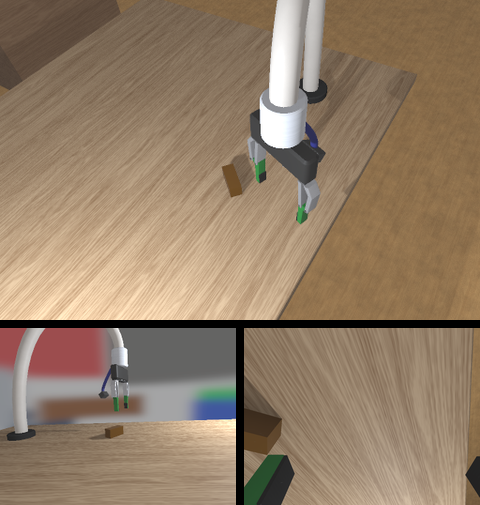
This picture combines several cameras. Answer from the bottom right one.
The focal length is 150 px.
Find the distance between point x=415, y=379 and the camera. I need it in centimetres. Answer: It's roughly 14.0 centimetres from the lens.
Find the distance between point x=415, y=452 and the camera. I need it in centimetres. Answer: It's roughly 19.5 centimetres from the lens.
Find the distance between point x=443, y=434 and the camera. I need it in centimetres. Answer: It's roughly 17.8 centimetres from the lens.
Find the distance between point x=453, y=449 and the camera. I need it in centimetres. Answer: It's roughly 19.1 centimetres from the lens.
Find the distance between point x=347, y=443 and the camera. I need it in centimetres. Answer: It's roughly 18.9 centimetres from the lens.
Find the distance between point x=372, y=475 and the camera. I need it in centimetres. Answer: It's roughly 22.5 centimetres from the lens.
